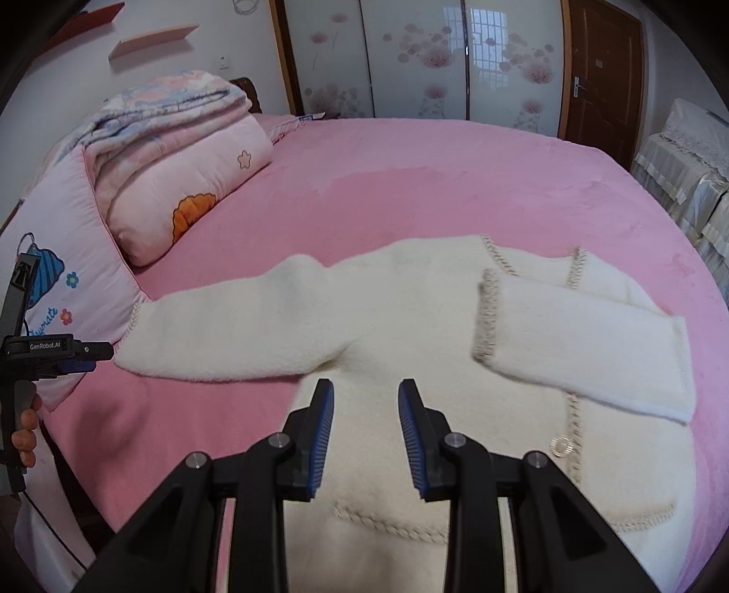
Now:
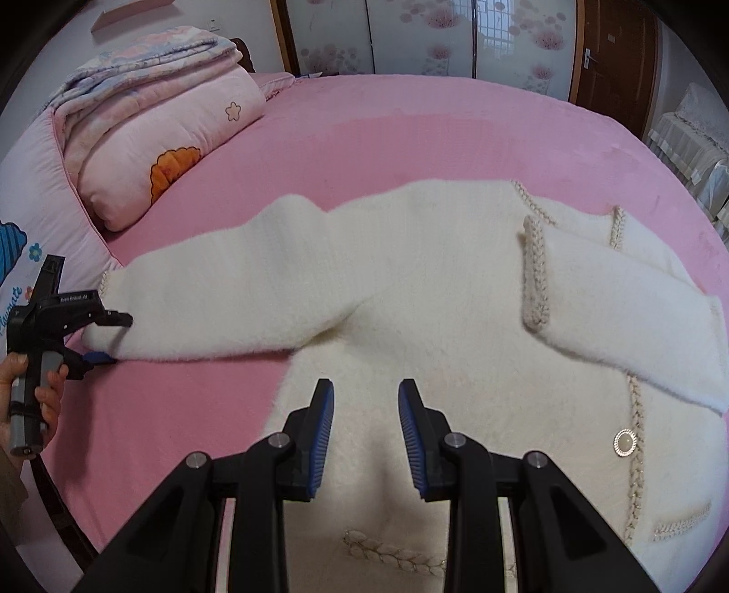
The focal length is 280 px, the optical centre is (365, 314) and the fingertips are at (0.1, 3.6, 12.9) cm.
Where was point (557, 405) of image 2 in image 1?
[498, 415]
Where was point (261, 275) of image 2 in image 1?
[276, 318]
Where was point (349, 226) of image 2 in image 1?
[345, 281]
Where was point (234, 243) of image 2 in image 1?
[251, 290]
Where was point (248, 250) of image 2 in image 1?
[264, 297]
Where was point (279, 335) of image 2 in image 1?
[292, 364]
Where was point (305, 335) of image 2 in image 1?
[312, 365]
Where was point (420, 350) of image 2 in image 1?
[393, 376]
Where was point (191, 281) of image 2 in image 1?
[217, 319]
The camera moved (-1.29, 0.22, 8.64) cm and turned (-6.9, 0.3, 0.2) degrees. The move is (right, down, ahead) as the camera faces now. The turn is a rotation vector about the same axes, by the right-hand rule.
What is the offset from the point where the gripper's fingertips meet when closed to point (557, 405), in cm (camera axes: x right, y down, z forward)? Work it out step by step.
In image 1: (498, 415)
Lens distortion: too large to triangulate
Estimated depth ≈ 16.1 cm
Right of the camera ≈ 14.0 cm
Down from the camera ≈ 6.6 cm
Offset = (right, down, depth) − fingertips = (14.0, 6.6, 16.1) − (0.1, 3.6, 12.9) = (13.9, 3.0, 3.2) cm
Between the fingers? no
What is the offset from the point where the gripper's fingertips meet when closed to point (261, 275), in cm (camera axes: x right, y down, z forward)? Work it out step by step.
In image 1: (276, 318)
Lens distortion: too large to triangulate
Estimated depth ≈ 24.9 cm
Right of the camera ≈ -9.8 cm
Down from the camera ≈ -3.6 cm
Offset = (right, down, depth) − fingertips = (-9.8, -3.6, 24.9) − (0.1, 3.6, 12.9) = (-9.9, -7.2, 12.0) cm
Between the fingers? no
